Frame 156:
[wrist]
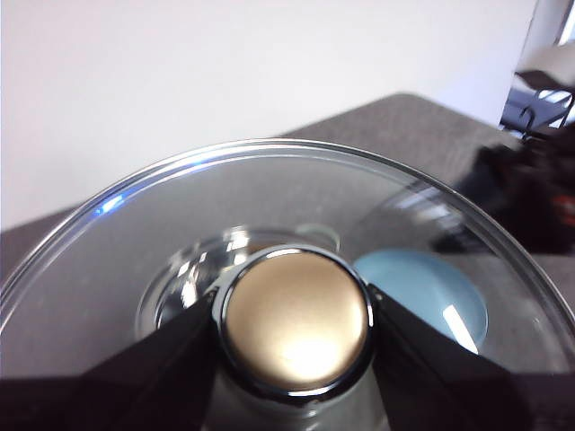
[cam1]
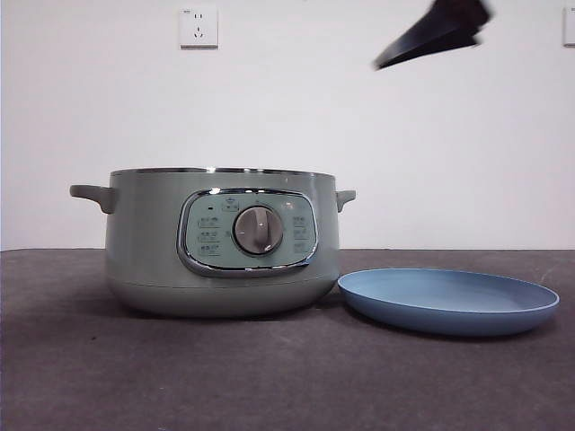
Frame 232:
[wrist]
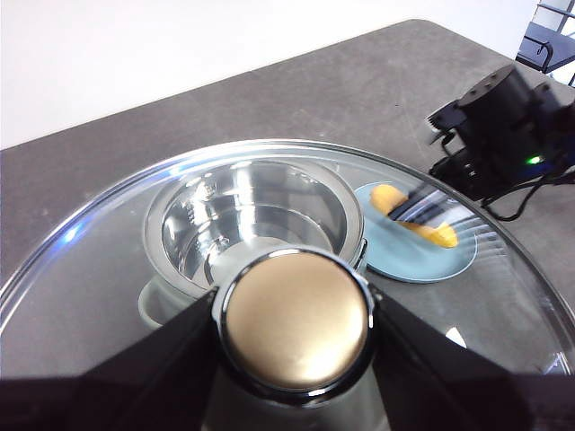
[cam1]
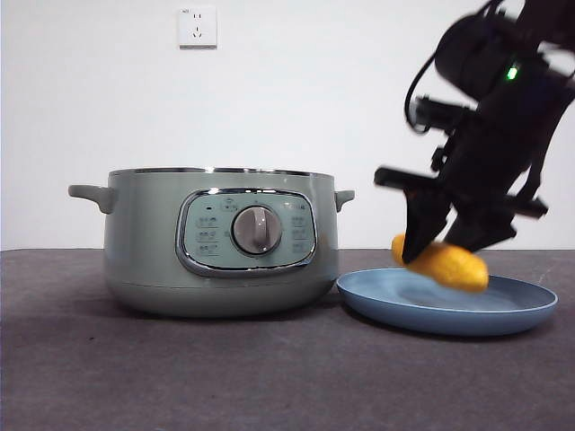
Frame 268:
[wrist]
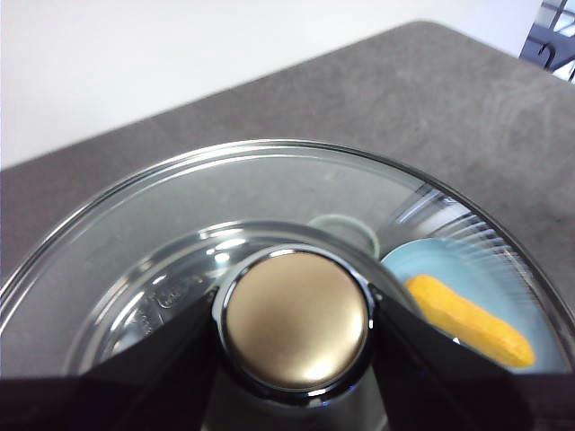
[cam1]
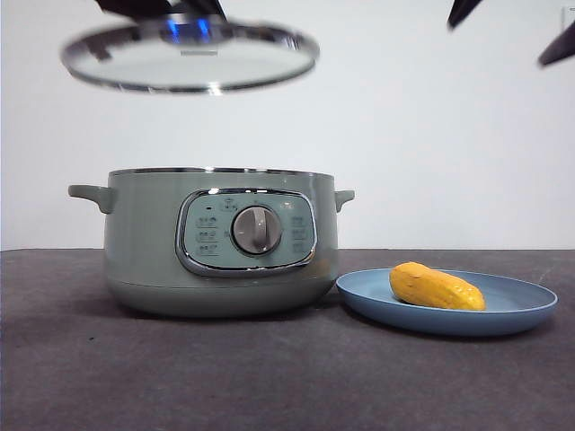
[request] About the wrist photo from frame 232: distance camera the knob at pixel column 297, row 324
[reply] 0.097 metres.
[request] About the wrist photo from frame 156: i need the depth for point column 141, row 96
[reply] 0.762 metres.
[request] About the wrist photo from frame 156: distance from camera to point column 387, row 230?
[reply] 0.196 metres.
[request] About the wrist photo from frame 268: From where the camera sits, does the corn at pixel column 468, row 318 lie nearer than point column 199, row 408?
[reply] No.
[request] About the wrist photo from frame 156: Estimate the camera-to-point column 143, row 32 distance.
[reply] 0.703 metres.
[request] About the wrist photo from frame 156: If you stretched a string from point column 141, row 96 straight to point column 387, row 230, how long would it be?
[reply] 0.694 metres.
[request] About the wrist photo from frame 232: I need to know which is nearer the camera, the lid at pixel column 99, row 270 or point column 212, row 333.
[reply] Point column 212, row 333.
